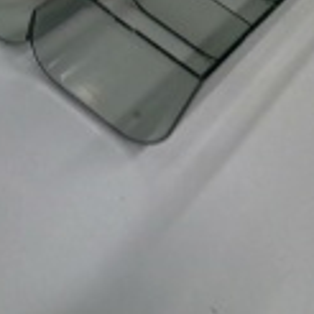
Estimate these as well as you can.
Question: please estimate depth for point (80,179)
Answer: Around 18.6 cm.

Question: Checking: how far is point (80,55) from the box @ (110,77)?
Answer: Around 1.3 cm.

Question: Which is closer to where the photo was taken from, point (246,100) or the box @ (110,77)?
Answer: The box @ (110,77).

Question: Compute the depth of point (172,231) in camera coordinates.
Answer: Around 18.8 cm.

